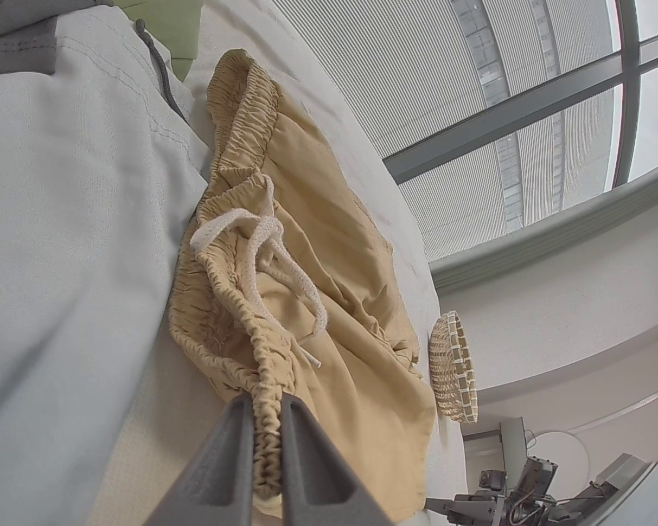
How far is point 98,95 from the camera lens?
0.075 meters

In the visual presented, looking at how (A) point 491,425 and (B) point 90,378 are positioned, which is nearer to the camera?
(B) point 90,378

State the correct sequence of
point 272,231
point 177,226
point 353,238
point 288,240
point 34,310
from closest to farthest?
1. point 34,310
2. point 177,226
3. point 272,231
4. point 288,240
5. point 353,238

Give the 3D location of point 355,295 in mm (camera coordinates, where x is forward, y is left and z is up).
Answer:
(242, -23, -27)

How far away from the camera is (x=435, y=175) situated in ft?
5.059

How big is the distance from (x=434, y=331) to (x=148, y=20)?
2.392 ft

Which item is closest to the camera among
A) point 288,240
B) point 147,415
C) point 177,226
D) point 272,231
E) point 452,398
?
point 147,415

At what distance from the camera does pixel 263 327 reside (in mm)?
96

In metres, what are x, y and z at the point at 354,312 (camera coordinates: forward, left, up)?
(0.246, -0.023, -0.043)

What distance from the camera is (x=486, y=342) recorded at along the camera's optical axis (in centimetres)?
185.3

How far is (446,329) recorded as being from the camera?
631mm

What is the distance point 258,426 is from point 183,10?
0.279m

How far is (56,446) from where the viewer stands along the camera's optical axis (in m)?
0.047

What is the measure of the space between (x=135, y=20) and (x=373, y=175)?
2.315 feet

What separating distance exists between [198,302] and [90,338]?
0.045 meters

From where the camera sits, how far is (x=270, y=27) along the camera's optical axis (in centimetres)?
46.2

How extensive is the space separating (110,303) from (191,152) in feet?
0.343

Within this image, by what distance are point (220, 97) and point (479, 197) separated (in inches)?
73.94

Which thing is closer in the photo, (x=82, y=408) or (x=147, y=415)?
(x=82, y=408)

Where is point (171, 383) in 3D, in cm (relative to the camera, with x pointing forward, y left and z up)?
(10.4, 6.7, -5.5)

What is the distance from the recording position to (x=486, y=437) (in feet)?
6.586

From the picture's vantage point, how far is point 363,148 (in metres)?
0.811

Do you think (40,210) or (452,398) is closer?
(40,210)
